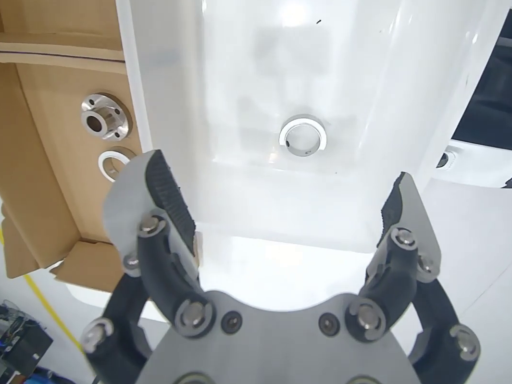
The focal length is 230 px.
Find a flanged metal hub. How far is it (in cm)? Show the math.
Pixel: (103, 115)
Edge pixels: (106, 93), (106, 140)
Apparent size = 140 − 93 = 47 px
Physical size ≈ 5.1 cm
Distance = focal length × physical size / apparent size = 230 × 5.1 / 47 = 25.0 cm
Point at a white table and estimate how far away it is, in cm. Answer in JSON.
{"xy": [275, 273], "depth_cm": 37.6}
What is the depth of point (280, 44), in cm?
20.9
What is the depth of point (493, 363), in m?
1.707
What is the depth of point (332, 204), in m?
0.291
